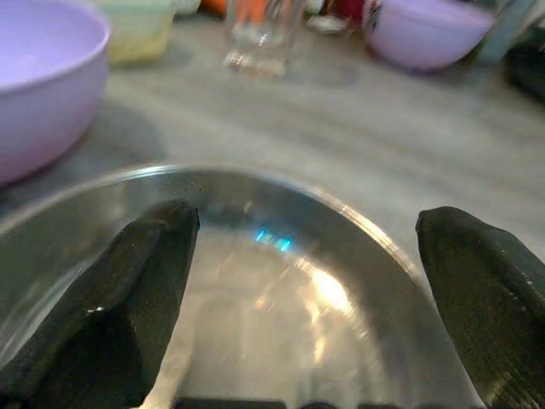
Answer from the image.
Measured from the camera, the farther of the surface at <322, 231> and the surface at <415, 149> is the surface at <415, 149>.
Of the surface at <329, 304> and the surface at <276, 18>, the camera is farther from the surface at <276, 18>.
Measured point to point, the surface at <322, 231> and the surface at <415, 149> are 0.156 m apart.
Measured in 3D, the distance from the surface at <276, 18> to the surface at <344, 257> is 0.220 m.
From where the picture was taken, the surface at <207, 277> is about 0.137 m away.
